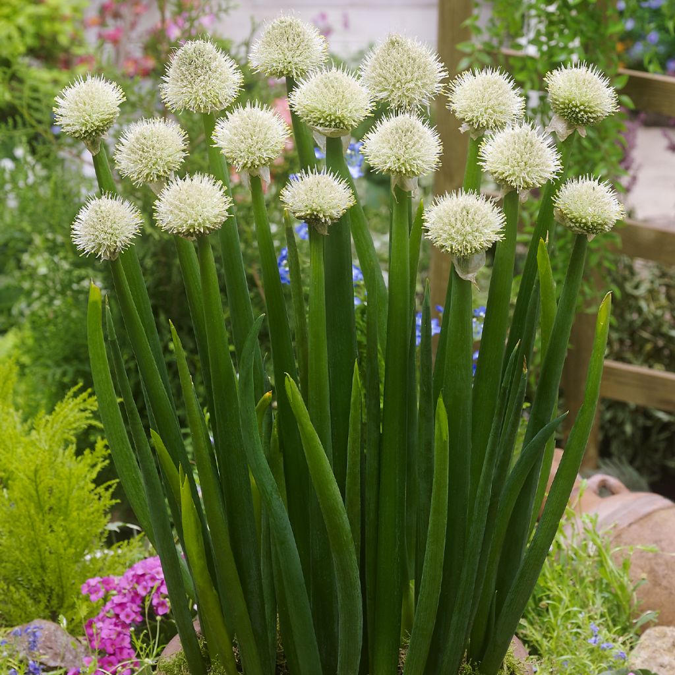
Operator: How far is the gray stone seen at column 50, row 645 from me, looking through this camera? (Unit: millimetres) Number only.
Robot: 1319
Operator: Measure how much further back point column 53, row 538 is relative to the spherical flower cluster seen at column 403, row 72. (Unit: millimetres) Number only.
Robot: 471
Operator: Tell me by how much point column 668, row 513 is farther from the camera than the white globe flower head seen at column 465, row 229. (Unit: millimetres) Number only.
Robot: 798
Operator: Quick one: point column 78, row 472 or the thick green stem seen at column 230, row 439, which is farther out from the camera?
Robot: point column 78, row 472
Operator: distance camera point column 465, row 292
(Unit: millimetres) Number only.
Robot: 867
